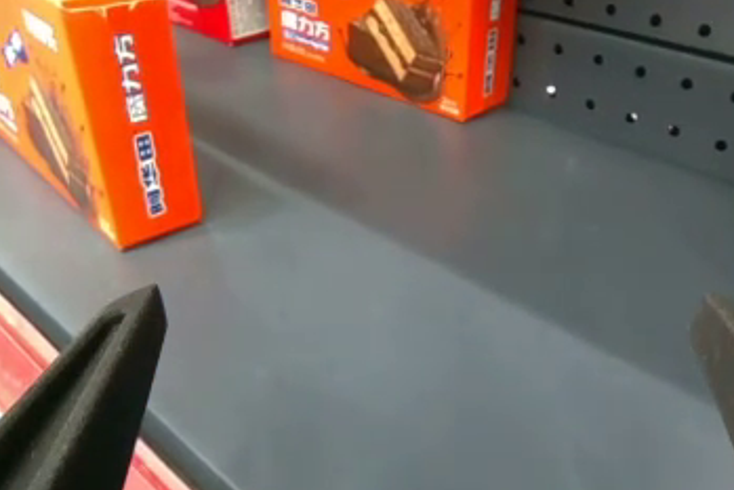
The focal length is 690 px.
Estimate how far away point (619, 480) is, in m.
0.207
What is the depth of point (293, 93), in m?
0.473
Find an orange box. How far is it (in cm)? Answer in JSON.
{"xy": [72, 101], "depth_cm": 28.4}
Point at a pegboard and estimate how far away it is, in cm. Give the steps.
Position in the image: (663, 80)
Edge pixels: (664, 158), (688, 56)
Span in the image = √((688 − 664)² + (158 − 56)²) = 105 px
Real span ≈ 5.6 cm
Distance = focal length × real span / span in the image = 690 × 5.6 / 105 = 36.8 cm
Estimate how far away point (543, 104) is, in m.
0.451
